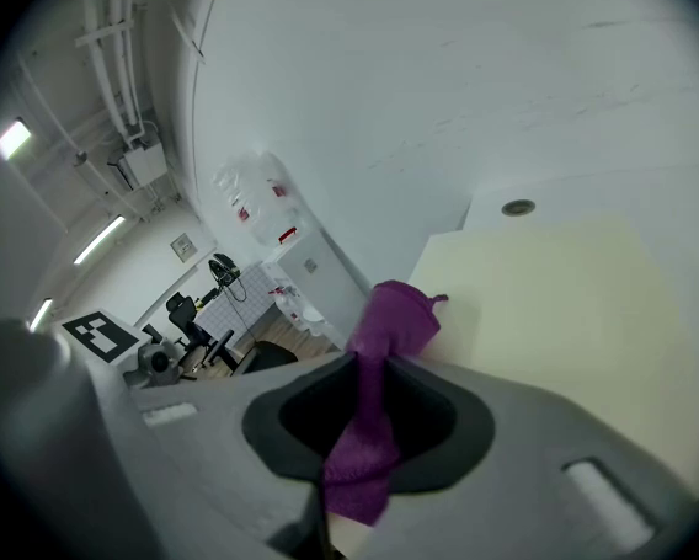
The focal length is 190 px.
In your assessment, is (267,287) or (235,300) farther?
(267,287)

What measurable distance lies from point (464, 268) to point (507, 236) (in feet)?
0.245

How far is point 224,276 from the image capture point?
7.157 feet

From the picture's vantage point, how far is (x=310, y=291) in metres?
0.937

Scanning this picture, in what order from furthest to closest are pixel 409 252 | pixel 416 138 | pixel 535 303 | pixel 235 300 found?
pixel 235 300, pixel 409 252, pixel 416 138, pixel 535 303

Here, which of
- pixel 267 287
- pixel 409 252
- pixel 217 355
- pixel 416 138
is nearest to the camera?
pixel 416 138

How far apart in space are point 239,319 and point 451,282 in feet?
8.364

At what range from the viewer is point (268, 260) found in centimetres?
91.6

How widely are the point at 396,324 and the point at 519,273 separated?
14.1 centimetres

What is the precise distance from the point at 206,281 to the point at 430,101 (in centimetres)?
540.3

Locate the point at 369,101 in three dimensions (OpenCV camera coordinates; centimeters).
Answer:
(4.6, -48.8, 37.6)

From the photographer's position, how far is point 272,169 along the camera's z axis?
82.3 cm

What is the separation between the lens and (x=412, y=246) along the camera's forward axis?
2.208ft

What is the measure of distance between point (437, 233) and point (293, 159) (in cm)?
68.8

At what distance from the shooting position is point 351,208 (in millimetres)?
728

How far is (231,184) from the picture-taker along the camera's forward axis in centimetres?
73.8

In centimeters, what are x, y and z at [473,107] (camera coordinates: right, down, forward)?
(26.6, -37.6, 25.3)

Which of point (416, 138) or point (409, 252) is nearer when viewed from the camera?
point (416, 138)

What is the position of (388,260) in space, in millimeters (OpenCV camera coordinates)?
(174, -88, 817)

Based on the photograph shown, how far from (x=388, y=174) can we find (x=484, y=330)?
21.29 inches

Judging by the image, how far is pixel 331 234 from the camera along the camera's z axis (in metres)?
0.950

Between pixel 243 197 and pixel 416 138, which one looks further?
pixel 243 197

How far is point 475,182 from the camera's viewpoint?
375mm
